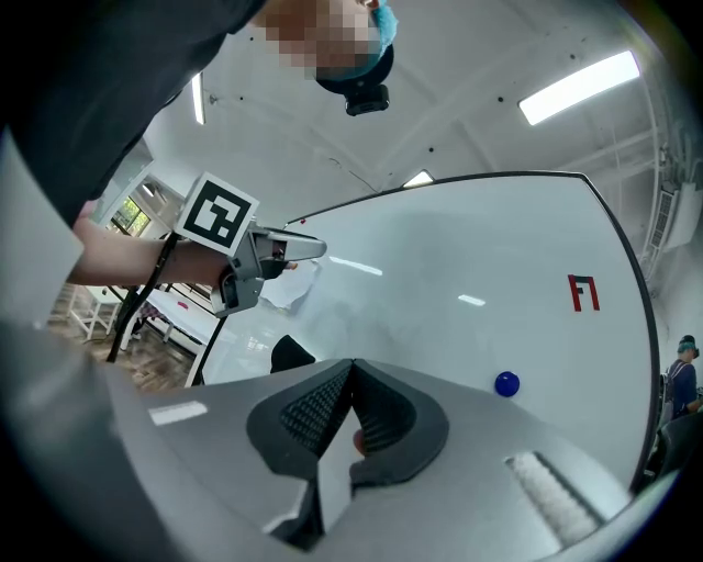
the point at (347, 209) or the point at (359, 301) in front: the point at (359, 301)
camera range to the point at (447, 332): 0.21 metres
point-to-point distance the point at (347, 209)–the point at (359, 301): 0.40 metres
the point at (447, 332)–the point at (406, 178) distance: 2.66 metres
